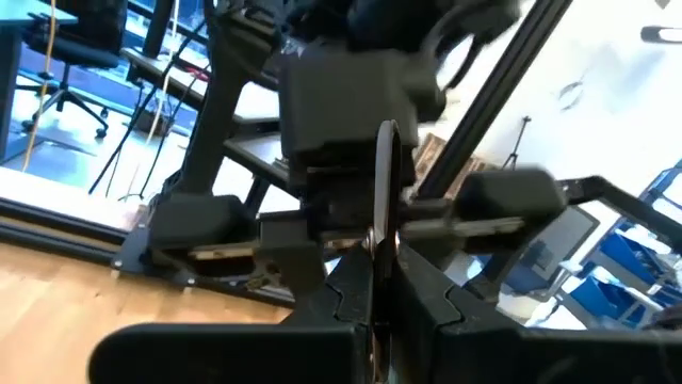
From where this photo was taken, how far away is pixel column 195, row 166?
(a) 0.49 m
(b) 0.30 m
(a) 0.49 m
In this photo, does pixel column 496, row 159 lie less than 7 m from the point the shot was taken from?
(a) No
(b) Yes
(b) Yes
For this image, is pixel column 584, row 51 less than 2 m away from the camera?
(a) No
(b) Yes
(a) No
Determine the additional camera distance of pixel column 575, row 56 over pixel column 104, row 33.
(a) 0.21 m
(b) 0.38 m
(b) 0.38 m
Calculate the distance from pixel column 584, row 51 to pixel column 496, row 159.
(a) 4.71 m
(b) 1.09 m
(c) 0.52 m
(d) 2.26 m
(b) 1.09 m
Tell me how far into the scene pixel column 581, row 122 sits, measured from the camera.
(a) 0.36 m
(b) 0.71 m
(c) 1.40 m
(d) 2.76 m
(d) 2.76 m
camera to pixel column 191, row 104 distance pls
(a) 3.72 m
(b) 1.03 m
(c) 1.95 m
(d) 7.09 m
(b) 1.03 m
